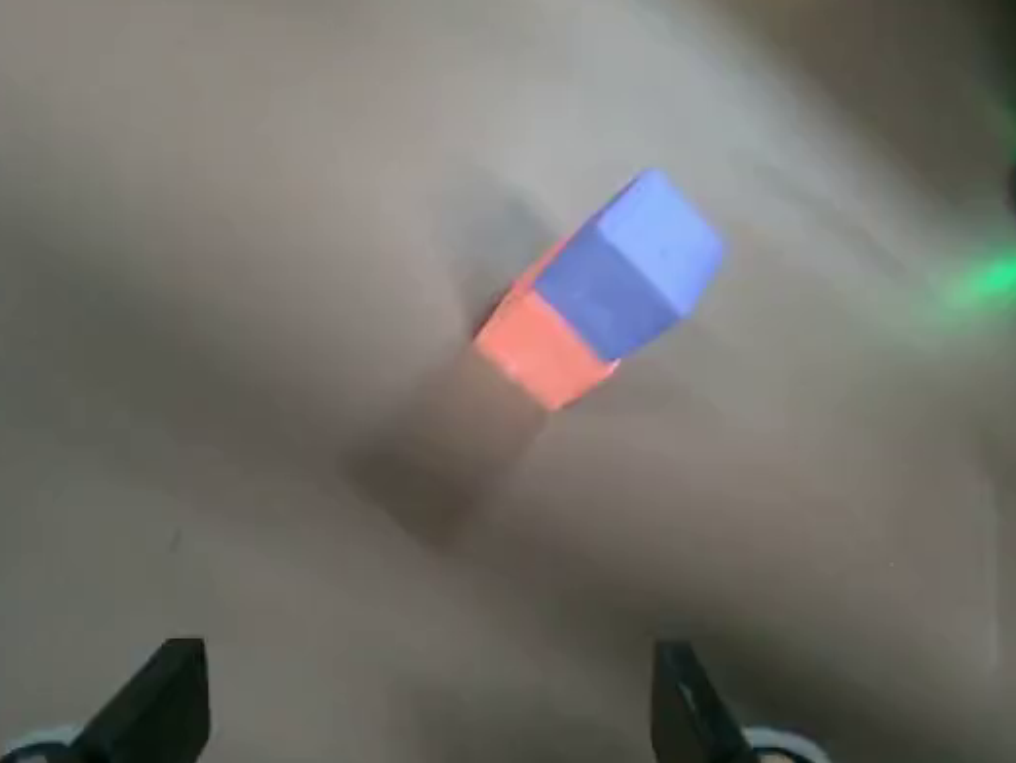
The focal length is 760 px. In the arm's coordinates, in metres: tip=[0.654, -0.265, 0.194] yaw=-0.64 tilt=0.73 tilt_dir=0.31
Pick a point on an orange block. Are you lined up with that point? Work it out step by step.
Orange block: pixel (526, 337)
Going straight down, the gripper lands at: (248, 707)
Gap right in the image ≈ 0.116 m
Gap up in the image ≈ 0.191 m
Image right, in the arm's axes = (cos(yaw), sin(yaw)) = (cos(-0.64), sin(-0.64)) = (0.802, -0.597)
Image up, in the arm's axes = (-sin(yaw), cos(yaw)) = (0.597, 0.802)
Move = gap right × image right + gap up × image up = 0.116 × (0.802, -0.597) + 0.191 × (0.597, 0.802) = (0.207, 0.084) m
Goal = tip + move = (0.654, -0.265) + (0.207, 0.084) = (0.861, -0.181) m
Distance to move = √(0.207² + 0.084²) = 0.223 m
Lined up (within 0.02 m)? 0.223 ≥ 0.02, so no
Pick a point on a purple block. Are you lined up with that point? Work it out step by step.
Purple block: pixel (635, 269)
Going straight down, the gripper lands at: (248, 707)
Gap right in the image ≈ 0.121 m
Gap up in the image ≈ 0.181 m
Image right, in the arm's axes = (cos(yaw), sin(yaw)) = (cos(-0.64), sin(-0.64)) = (0.802, -0.597)
Image up, in the arm's axes = (-sin(yaw), cos(yaw)) = (0.597, 0.802)
Move = gap right × image right + gap up × image up = 0.121 × (0.802, -0.597) + 0.181 × (0.597, 0.802) = (0.205, 0.073) m
Goal = tip + move = (0.654, -0.265) + (0.205, 0.073) = (0.859, -0.192) m
Distance to move = √(0.205² + 0.073²) = 0.218 m
Lined up (within 0.02 m)? 0.218 ≥ 0.02, so no
